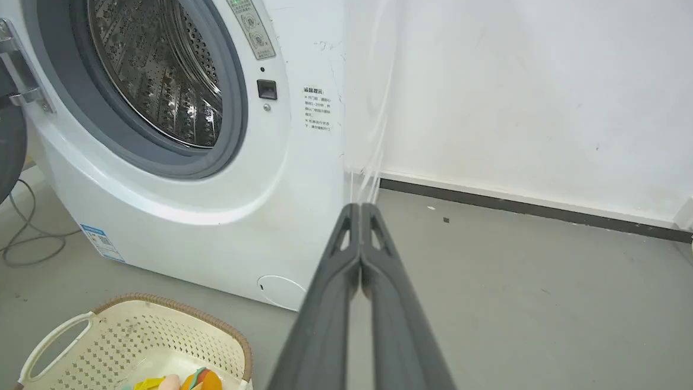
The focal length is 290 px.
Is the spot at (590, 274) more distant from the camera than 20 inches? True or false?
true
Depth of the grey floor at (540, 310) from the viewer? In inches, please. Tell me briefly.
About 25.5 inches.
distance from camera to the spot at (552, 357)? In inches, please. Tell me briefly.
Estimated at 22.3 inches.
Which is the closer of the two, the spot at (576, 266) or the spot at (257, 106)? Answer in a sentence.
The spot at (257, 106) is closest.
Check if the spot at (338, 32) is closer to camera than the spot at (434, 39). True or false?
true
